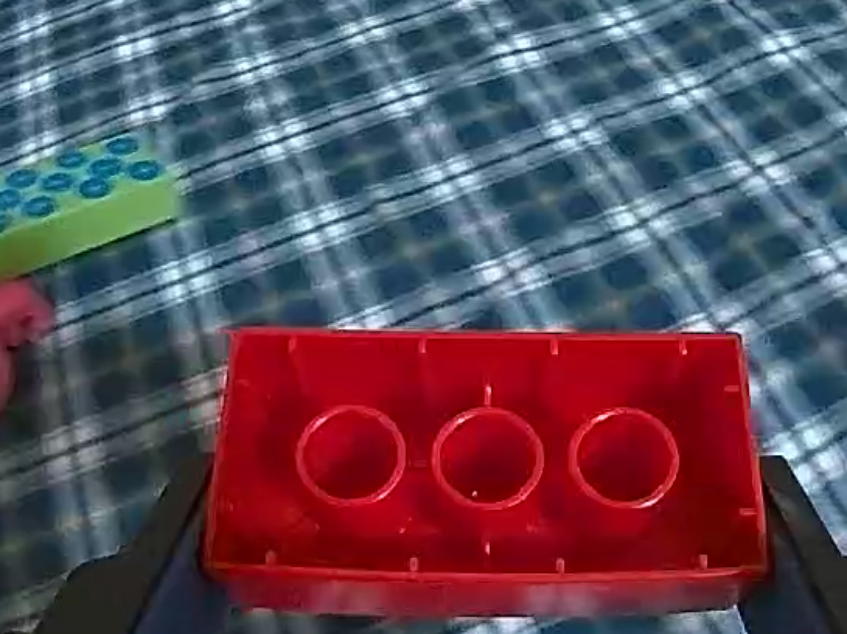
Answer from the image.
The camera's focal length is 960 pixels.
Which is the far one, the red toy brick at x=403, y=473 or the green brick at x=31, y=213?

The green brick.

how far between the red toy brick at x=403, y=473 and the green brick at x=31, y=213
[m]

Approximately 0.17 m.

